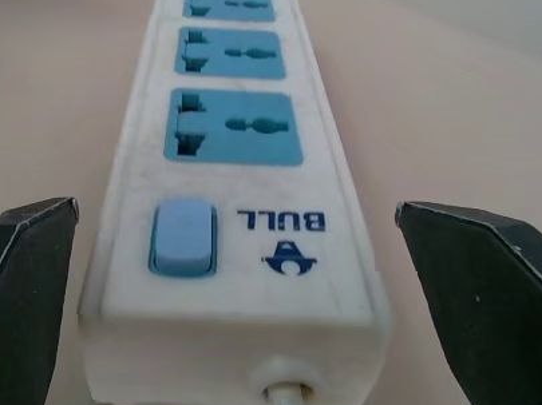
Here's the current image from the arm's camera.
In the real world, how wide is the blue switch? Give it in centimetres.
1.2 centimetres
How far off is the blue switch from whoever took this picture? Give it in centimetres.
9.9 centimetres
